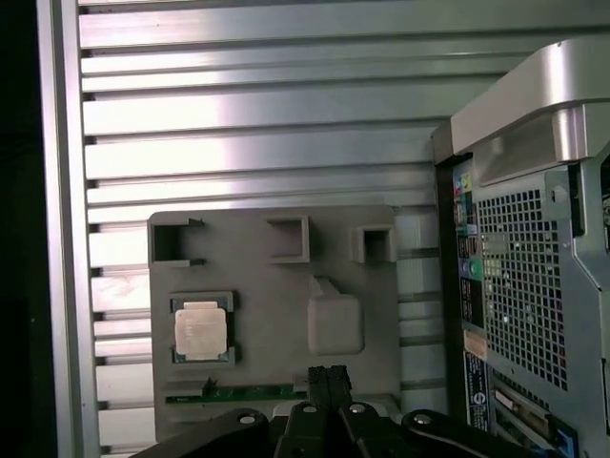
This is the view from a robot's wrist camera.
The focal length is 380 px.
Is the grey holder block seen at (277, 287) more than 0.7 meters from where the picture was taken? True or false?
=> false
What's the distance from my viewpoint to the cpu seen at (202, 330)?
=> 31.6 centimeters
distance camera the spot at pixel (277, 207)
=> 33.6 centimeters
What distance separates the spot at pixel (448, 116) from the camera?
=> 34.4 centimeters
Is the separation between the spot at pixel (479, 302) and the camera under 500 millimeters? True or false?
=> true
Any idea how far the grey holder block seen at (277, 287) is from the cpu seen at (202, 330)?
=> 7.3 centimeters
